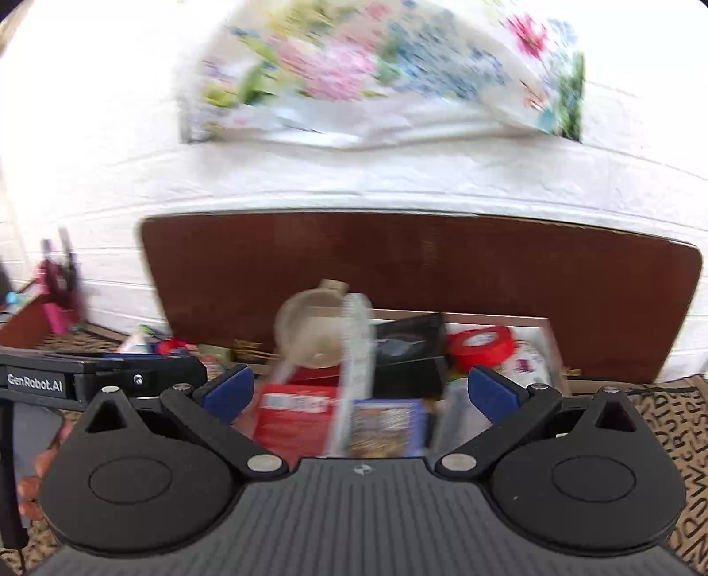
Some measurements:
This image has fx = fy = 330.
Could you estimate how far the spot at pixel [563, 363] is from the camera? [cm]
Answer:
I'd say 40.0 centimeters.
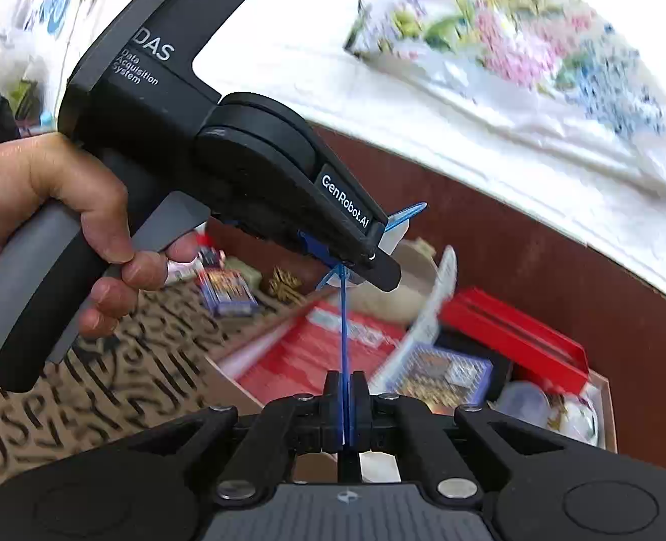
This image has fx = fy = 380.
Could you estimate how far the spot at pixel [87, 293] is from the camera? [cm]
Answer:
I'd say 12.3 centimeters.
